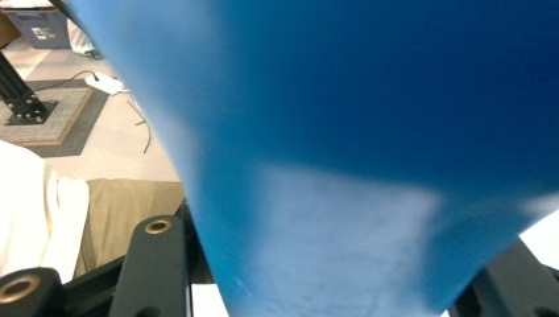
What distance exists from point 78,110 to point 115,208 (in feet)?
4.334

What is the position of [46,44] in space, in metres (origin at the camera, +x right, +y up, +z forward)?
(-1.506, 0.737, 1.844)

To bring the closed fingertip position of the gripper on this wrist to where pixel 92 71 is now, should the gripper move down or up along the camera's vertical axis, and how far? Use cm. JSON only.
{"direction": "up", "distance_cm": 51.0}

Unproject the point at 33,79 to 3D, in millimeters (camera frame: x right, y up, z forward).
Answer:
(-1379, 438, 1597)

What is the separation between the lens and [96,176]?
1151 millimetres

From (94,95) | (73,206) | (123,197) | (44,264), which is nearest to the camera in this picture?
(44,264)

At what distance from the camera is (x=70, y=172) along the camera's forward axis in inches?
45.67

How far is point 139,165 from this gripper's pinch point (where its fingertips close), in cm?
123.5

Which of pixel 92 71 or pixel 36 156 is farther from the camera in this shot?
pixel 92 71

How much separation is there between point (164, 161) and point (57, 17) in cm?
134.6

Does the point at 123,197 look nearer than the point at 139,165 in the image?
Yes

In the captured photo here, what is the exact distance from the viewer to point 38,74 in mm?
1634

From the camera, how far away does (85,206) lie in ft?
1.199

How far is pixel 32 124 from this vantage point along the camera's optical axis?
1.325 metres

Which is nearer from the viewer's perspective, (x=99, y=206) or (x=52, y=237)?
(x=52, y=237)

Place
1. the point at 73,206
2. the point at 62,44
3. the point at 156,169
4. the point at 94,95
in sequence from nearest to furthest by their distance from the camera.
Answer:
the point at 73,206 < the point at 156,169 < the point at 94,95 < the point at 62,44

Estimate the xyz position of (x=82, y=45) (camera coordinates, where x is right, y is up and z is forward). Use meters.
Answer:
(-1.229, 0.702, 1.776)

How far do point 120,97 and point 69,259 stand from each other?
141.2 cm

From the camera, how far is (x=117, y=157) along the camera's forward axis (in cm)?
122.3

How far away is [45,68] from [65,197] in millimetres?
1828

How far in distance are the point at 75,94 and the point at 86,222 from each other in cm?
146.7

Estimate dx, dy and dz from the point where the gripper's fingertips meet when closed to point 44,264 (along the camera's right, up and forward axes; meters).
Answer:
(-0.258, -0.107, 0.189)

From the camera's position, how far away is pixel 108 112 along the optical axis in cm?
142.8

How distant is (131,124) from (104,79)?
0.446m

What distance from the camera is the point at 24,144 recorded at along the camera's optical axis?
4.090 ft

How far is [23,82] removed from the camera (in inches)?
50.90
